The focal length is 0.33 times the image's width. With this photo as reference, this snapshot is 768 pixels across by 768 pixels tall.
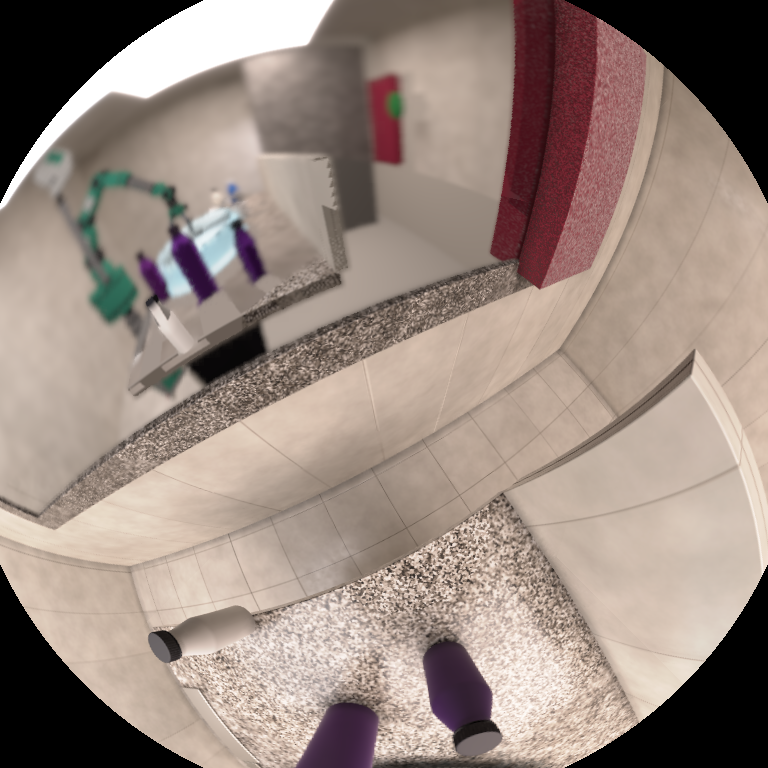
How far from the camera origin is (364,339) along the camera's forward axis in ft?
1.472

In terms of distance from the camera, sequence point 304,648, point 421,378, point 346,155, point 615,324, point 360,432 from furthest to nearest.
point 615,324
point 360,432
point 421,378
point 304,648
point 346,155

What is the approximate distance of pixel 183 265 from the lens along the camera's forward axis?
0.202m

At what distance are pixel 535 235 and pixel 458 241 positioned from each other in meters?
0.206

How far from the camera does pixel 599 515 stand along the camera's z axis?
0.560ft

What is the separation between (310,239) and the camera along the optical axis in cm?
26.9

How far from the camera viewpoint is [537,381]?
143.6 centimetres

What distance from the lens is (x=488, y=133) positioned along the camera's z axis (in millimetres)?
223

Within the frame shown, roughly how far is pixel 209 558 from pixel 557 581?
1.575 meters

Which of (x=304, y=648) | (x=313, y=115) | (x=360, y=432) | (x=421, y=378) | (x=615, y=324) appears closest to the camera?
(x=313, y=115)

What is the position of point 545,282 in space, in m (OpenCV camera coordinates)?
(0.365, -0.230, 0.467)

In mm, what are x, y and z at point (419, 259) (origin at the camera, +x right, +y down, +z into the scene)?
(57, -201, 378)

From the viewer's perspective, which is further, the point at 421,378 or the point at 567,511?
the point at 421,378

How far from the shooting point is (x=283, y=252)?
0.867 feet

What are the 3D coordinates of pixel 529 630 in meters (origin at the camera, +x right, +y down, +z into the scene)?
(0.235, 0.399, 0.225)

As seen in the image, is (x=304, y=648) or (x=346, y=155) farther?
(x=304, y=648)

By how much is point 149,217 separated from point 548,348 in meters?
1.764

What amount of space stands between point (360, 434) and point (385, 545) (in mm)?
612

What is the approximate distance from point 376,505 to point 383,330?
3.148 feet

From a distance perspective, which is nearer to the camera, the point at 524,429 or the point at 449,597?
the point at 449,597

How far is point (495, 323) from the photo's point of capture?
73.7 cm

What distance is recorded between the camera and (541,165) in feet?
0.968

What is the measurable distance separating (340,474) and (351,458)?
0.156 meters
